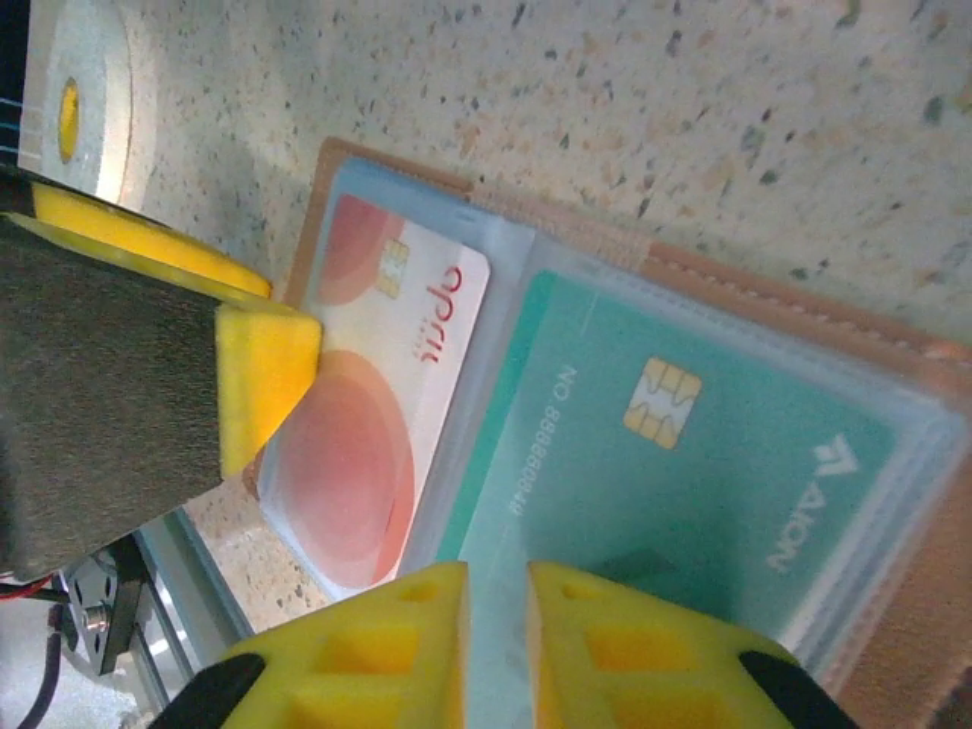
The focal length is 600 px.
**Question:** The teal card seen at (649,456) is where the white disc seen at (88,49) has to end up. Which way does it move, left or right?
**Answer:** right

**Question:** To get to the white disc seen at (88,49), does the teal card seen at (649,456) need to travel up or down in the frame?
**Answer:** up

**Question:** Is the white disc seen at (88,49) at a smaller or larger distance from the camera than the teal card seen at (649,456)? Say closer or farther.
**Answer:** farther

